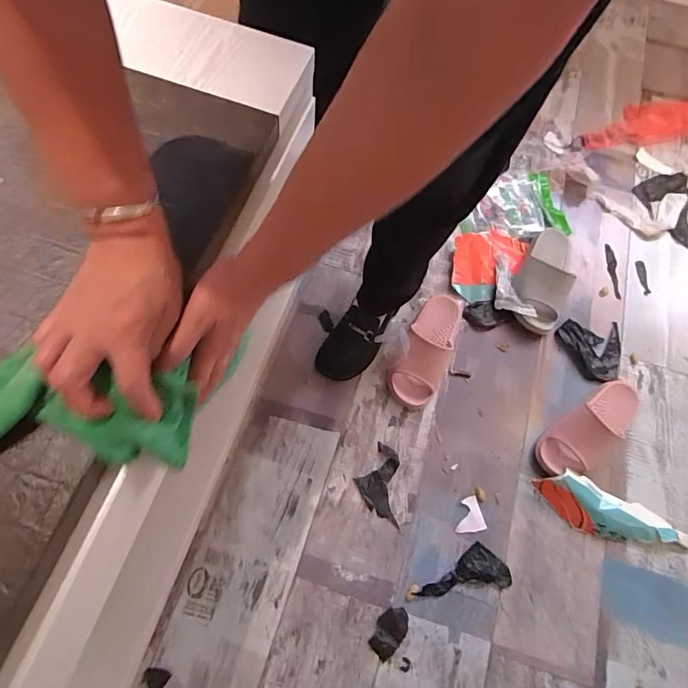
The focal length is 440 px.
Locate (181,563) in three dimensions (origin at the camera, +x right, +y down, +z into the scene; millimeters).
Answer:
(-265, 357, 720)

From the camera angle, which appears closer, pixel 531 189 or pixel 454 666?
pixel 454 666

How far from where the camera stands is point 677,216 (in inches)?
42.08

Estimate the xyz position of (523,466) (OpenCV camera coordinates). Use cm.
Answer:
(33.0, 22.5, 81.3)

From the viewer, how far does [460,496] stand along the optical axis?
31.27 inches

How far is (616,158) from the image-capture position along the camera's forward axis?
3.867 ft

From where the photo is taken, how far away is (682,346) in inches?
37.16

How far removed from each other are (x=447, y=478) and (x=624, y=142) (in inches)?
40.48

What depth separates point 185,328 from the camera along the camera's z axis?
35.6 cm

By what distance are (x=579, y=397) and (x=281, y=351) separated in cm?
58.7

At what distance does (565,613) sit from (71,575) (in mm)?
735

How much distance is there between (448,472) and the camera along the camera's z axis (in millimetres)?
810

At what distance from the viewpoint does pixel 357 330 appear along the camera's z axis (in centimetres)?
84.8

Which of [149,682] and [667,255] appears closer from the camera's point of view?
[149,682]

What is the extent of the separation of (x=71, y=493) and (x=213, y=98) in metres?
0.411

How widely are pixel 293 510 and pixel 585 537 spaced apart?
1.664ft

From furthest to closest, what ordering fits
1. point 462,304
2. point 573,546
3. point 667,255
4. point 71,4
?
point 667,255 → point 462,304 → point 573,546 → point 71,4

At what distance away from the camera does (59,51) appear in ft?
0.849

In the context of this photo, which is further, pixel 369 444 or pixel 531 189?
pixel 531 189

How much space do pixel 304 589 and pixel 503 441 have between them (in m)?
0.440

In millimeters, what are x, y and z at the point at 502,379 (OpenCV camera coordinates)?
(319, 71, 891)

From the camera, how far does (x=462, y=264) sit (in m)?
0.971

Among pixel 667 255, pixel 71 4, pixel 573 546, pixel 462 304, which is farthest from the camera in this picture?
pixel 667 255
